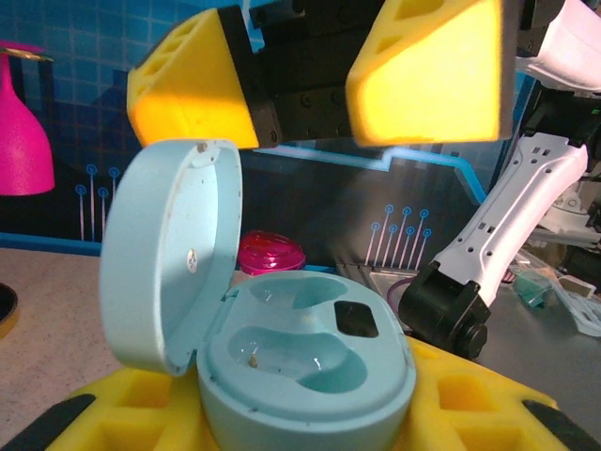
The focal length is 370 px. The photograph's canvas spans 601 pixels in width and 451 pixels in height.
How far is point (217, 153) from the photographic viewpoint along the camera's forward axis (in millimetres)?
75

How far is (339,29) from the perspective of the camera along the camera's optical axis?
0.471ft

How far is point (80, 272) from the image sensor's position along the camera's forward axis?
0.555 meters

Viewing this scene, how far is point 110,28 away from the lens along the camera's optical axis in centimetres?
54.6

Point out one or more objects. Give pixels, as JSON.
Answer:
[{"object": "lid", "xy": [170, 255]}]

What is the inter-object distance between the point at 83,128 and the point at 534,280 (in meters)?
0.879

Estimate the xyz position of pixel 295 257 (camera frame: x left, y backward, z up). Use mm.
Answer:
(7, -489, -44)

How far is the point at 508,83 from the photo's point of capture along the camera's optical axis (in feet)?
0.285

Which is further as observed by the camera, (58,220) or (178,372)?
(58,220)

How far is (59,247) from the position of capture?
2.076ft

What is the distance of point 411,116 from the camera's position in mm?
79

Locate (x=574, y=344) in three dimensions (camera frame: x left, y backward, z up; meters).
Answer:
(-0.450, -0.594, -0.196)

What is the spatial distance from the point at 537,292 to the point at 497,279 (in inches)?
15.97

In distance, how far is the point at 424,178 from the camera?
684 millimetres

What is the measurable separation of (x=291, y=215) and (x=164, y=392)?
2.020 feet

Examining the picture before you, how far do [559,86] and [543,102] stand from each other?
6.5cm

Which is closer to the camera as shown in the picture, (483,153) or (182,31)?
(182,31)

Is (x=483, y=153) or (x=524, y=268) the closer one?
(x=483, y=153)
